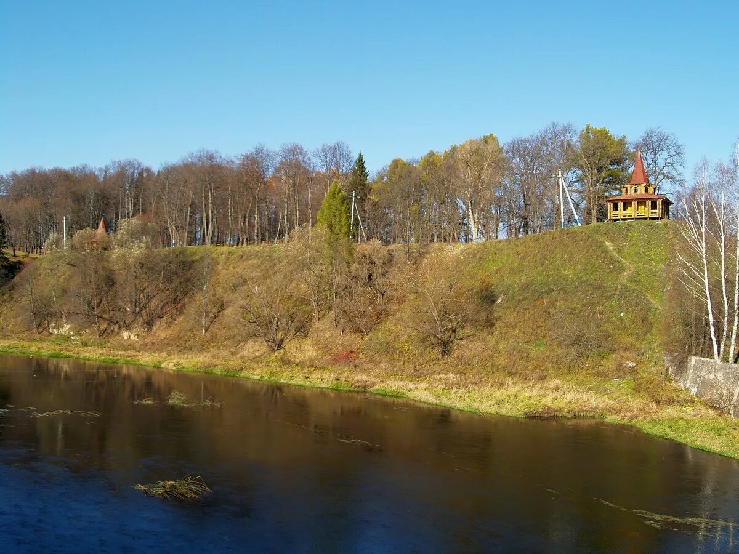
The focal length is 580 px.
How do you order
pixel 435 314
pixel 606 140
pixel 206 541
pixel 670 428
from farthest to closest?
pixel 606 140 → pixel 435 314 → pixel 670 428 → pixel 206 541

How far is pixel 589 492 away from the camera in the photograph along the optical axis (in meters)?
19.8

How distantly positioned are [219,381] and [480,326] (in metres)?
20.0

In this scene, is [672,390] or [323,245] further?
[323,245]

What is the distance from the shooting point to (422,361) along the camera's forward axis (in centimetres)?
4216

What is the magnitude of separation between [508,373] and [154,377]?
24.9 m

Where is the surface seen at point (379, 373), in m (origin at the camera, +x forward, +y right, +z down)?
(41.03, 0.68, 6.87)

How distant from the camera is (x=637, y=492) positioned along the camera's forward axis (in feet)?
65.5

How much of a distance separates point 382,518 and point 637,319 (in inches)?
1200

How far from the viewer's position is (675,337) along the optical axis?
3581 cm

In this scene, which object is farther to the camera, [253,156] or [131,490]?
[253,156]

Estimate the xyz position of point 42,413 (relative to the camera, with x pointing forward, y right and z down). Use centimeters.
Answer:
(2828, -1609, 673)

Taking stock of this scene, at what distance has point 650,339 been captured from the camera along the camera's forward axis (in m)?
38.8

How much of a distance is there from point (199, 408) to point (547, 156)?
51541 millimetres

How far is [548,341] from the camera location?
4106cm

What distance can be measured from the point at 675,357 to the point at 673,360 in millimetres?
270

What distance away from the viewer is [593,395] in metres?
33.7

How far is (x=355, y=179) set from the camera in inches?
2847

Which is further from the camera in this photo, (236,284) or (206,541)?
(236,284)

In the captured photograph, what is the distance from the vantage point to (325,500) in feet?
60.0

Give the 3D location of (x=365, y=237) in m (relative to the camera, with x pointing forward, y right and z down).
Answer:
(67.69, -0.47, -4.67)

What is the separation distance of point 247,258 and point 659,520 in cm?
5519

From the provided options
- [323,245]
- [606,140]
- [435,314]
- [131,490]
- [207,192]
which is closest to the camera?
[131,490]
